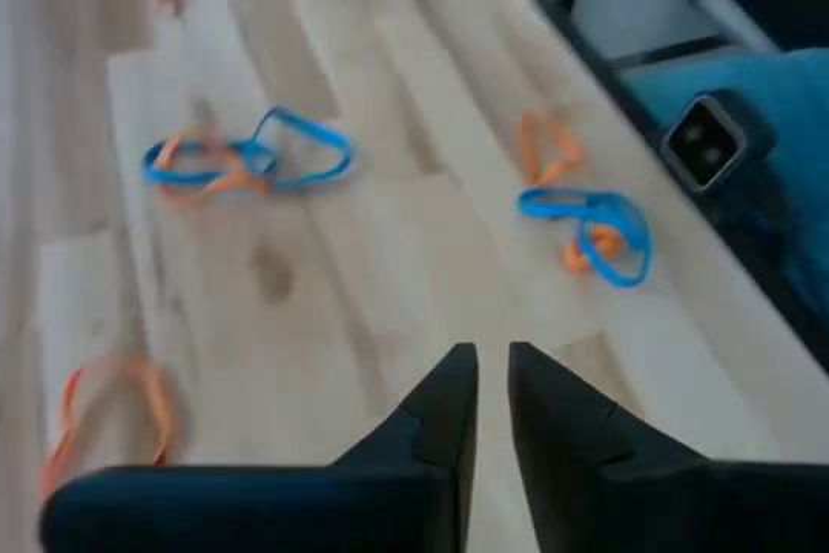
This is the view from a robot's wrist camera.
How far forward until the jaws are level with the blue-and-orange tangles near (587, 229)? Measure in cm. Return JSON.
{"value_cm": 17.4}
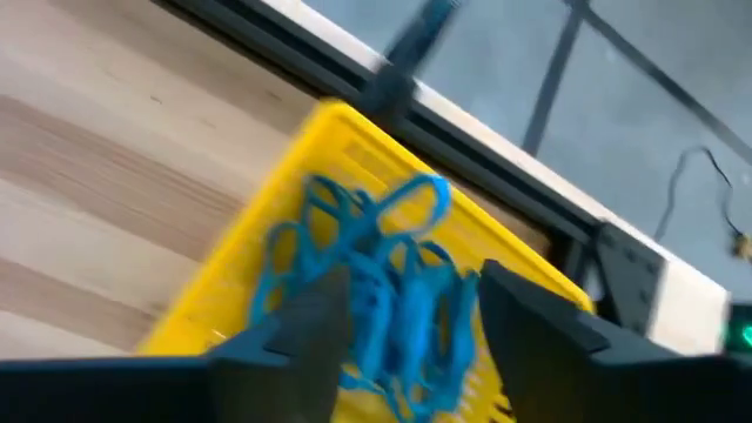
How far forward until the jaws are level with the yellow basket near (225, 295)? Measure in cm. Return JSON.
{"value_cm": 4.9}
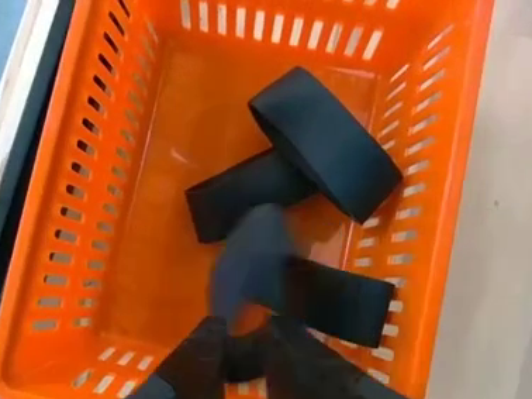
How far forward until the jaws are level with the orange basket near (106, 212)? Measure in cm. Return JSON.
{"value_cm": 5.9}
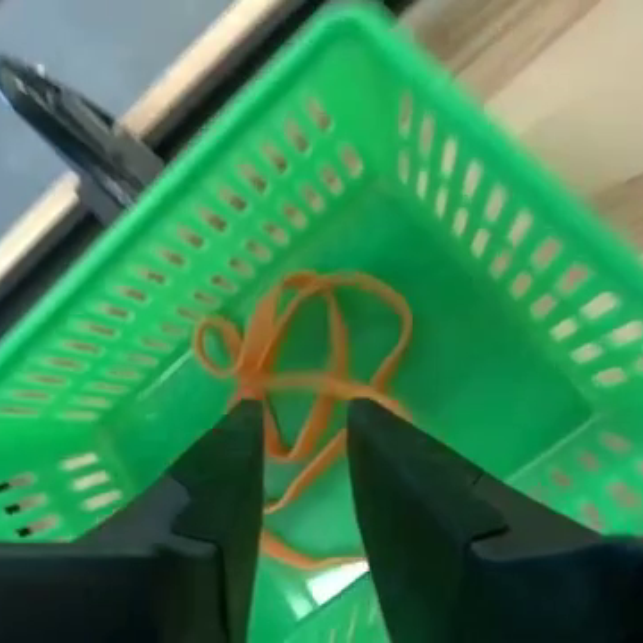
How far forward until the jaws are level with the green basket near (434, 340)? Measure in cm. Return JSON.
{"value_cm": 4.9}
